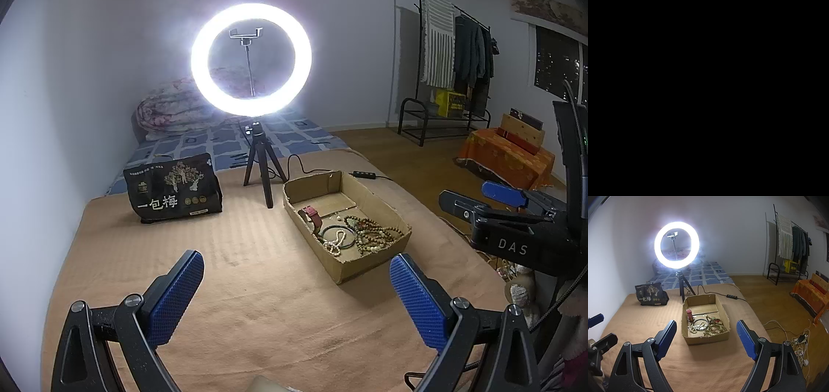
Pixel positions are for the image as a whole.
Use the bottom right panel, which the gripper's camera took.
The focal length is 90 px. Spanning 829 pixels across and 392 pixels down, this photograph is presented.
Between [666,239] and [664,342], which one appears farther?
[666,239]

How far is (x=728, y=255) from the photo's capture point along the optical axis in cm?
162.2

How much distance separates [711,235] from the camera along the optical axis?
1404 mm

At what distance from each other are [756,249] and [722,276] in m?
1.320

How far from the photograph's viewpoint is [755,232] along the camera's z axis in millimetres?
1350

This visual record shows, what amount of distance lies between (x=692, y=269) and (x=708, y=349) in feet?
3.556

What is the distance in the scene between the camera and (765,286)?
1.364 meters

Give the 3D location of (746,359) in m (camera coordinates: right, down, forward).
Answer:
(0.138, 0.215, 0.243)

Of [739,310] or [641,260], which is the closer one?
[739,310]

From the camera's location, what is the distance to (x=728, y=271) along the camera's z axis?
1.798 meters

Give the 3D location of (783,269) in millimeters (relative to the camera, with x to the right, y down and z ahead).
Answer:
(1575, -551, 1346)

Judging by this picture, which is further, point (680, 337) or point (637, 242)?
point (637, 242)

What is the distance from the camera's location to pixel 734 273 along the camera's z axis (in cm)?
182.8

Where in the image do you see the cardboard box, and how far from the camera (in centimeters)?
(707, 337), 28.3 centimeters

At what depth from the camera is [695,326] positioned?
375mm

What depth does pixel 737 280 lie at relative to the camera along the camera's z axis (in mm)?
1632

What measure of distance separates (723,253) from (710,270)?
0.687m

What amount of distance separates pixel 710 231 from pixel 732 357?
1.746 m
